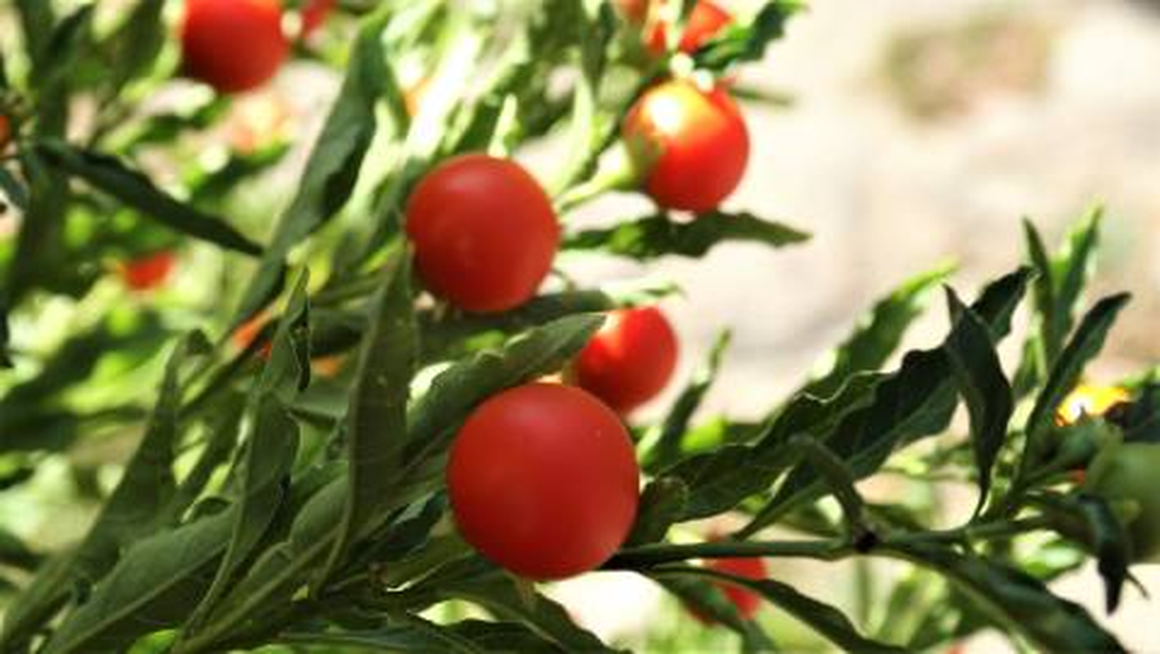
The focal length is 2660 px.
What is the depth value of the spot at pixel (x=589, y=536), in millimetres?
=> 215 millimeters.
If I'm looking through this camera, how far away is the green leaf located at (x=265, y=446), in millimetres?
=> 225 millimeters.
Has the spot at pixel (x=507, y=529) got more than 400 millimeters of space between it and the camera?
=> Nope.
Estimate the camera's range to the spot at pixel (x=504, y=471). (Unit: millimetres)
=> 214 millimeters.
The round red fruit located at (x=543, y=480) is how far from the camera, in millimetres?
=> 214 millimeters.
